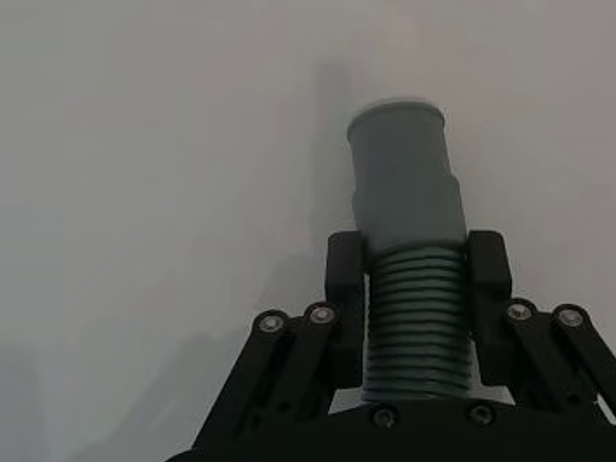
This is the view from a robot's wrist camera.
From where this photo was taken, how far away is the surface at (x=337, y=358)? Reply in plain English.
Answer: Looks like 14.3 cm.
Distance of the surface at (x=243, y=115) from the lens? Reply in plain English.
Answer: 21.0 cm from the camera.
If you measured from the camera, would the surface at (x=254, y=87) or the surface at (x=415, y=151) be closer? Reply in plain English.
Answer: The closer one is the surface at (x=415, y=151).
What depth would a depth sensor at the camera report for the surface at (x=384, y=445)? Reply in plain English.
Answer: The camera is 10.0 cm from the surface at (x=384, y=445).
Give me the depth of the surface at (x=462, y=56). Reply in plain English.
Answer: Roughly 19.6 cm from the viewpoint.
